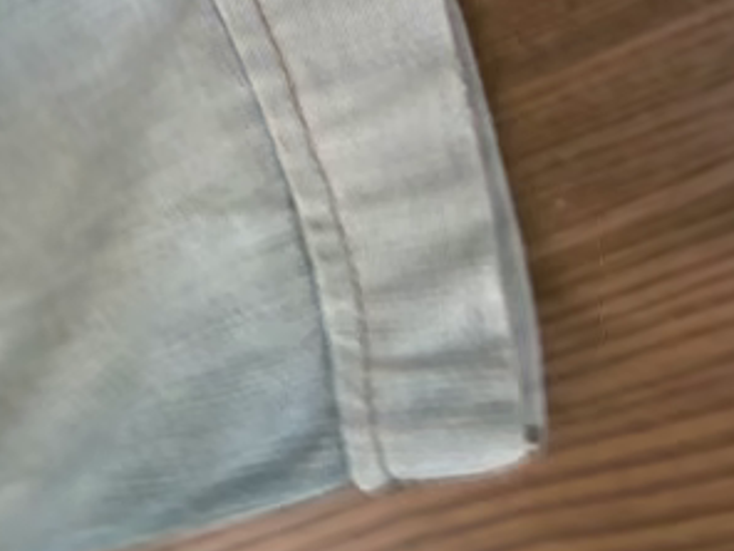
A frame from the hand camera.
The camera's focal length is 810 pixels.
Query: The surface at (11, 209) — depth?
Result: Approximately 0.158 m.
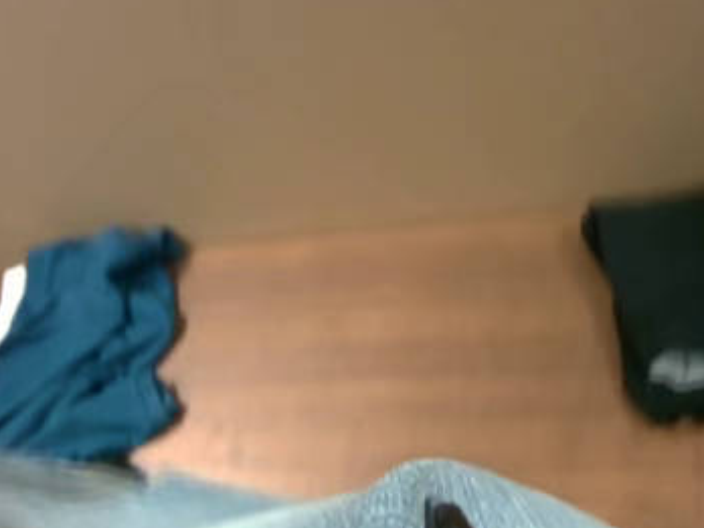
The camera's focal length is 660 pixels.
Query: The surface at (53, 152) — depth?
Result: Approximately 0.860 m.
